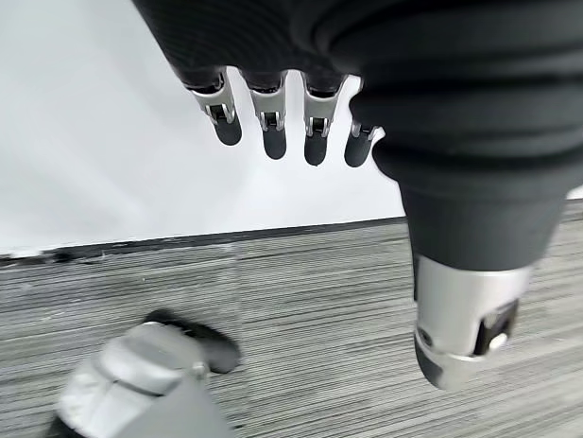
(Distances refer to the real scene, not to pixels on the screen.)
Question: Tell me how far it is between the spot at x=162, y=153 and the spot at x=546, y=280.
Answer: The real-world distance between the spot at x=162, y=153 and the spot at x=546, y=280 is approximately 87.4 centimeters.

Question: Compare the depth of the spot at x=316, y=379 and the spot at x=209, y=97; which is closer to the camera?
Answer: For the spot at x=316, y=379 versus the spot at x=209, y=97, closer to the camera is the spot at x=209, y=97.

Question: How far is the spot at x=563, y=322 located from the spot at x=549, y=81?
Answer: The estimated distance from the spot at x=549, y=81 to the spot at x=563, y=322 is 93.2 centimeters.

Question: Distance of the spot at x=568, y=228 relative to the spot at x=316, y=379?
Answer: The vector from the spot at x=316, y=379 to the spot at x=568, y=228 has a length of 72.9 centimeters.

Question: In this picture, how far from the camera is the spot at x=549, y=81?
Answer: Measured from the camera, the spot at x=549, y=81 is 4.5 centimeters away.

